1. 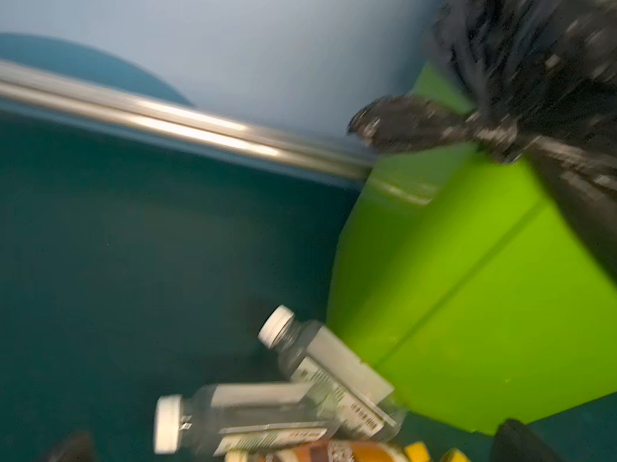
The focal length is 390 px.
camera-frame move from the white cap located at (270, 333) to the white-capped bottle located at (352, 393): 8 centimetres right, 4 centimetres down and 3 centimetres back
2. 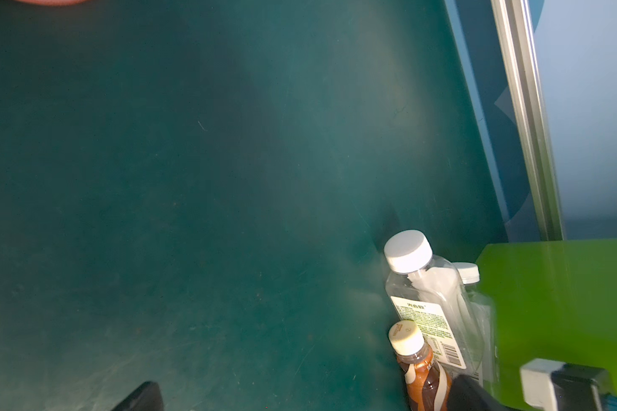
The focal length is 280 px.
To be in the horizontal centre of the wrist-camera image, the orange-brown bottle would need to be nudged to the left.
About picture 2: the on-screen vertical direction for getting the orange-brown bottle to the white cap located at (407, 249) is up
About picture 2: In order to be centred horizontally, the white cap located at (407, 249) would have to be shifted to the left.
